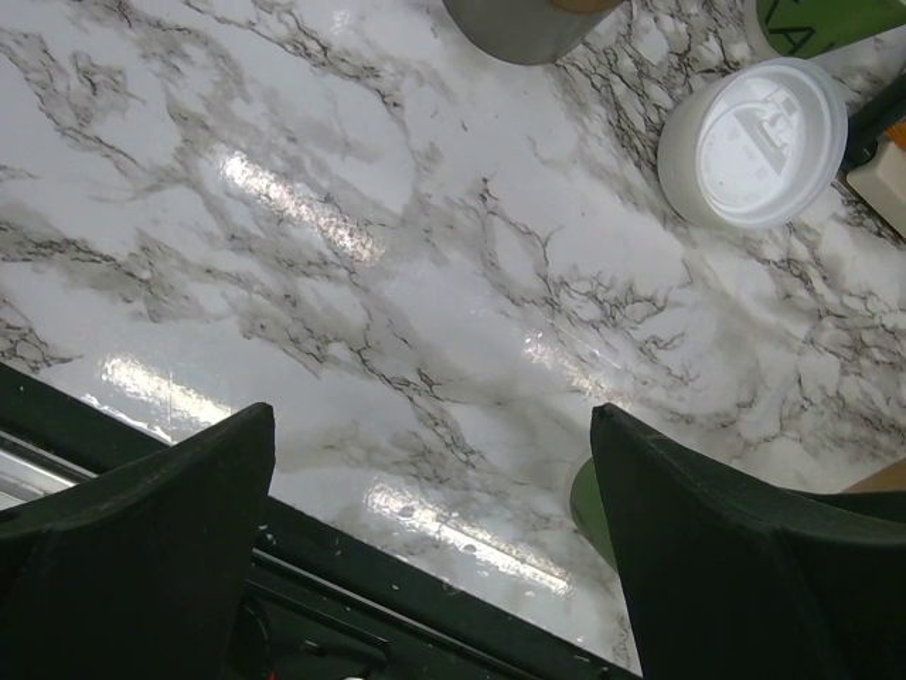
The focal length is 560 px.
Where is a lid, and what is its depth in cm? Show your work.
Location: (772, 140)
Edges: (771, 61), (771, 225)
Size in pixels = 225 - 61 = 164 px
Actual size ≈ 9.1 cm
Depth = focal length · actual size / size in pixels = 560 · 9.1 / 164 = 31.1 cm
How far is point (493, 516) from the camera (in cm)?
34.8
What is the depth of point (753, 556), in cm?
6.9
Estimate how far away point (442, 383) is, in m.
0.33
